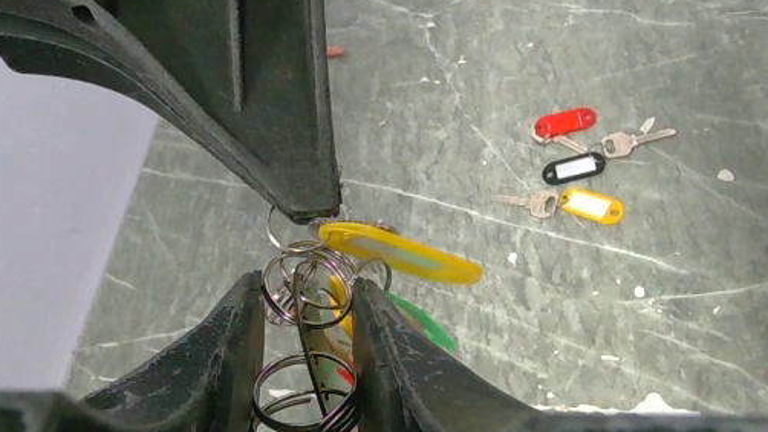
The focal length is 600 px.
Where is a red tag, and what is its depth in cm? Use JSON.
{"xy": [580, 118], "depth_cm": 50.5}
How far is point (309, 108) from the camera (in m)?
0.16
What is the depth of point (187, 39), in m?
0.16
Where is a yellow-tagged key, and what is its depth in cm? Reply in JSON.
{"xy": [583, 202], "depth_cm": 46.8}
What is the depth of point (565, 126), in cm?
51.0
